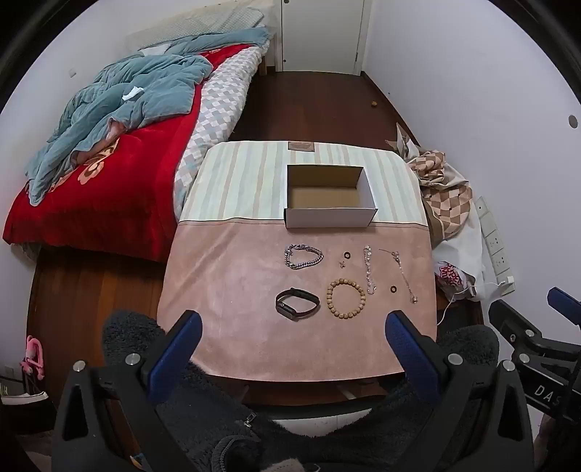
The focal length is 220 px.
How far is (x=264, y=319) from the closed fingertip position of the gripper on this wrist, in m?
0.279

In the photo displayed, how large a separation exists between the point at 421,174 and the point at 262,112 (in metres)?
1.222

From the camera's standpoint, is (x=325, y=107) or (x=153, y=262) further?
(x=325, y=107)

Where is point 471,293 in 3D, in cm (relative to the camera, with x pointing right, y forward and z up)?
(72.0, 66.7, -18.9)

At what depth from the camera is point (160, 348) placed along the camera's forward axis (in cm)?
7.4

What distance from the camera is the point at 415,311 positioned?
0.391 meters

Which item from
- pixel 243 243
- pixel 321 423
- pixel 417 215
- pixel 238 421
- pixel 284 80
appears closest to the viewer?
pixel 238 421

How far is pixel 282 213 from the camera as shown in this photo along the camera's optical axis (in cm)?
48.7

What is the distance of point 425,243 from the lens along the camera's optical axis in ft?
1.513

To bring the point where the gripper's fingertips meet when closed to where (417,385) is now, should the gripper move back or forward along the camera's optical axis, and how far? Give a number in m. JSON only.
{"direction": "back", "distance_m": 0.059}

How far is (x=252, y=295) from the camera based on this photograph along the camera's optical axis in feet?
1.329

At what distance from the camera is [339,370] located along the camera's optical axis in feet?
1.136

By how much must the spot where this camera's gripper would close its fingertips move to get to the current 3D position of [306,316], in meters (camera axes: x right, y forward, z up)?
(0.026, 0.260, -0.091)

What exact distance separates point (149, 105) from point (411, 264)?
97.4 cm

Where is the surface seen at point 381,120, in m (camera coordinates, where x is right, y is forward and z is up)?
(0.702, 1.446, 0.989)

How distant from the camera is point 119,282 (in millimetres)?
847

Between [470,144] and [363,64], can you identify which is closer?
[470,144]

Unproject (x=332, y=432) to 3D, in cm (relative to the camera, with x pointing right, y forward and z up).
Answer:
(7.2, 29.0, -33.1)

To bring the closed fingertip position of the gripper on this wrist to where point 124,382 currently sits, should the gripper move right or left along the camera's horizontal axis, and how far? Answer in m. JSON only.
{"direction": "left", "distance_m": 0.060}

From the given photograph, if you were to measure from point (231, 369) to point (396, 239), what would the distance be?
1.413 ft

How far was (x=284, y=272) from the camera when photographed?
42.8cm

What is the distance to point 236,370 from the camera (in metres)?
0.342

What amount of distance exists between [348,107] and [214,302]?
1768mm

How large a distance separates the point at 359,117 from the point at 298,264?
4.991ft

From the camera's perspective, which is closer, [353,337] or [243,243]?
[353,337]

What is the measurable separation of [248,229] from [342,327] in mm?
274

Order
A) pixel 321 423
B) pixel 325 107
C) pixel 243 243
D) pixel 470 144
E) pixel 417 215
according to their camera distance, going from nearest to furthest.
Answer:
pixel 321 423, pixel 243 243, pixel 417 215, pixel 470 144, pixel 325 107
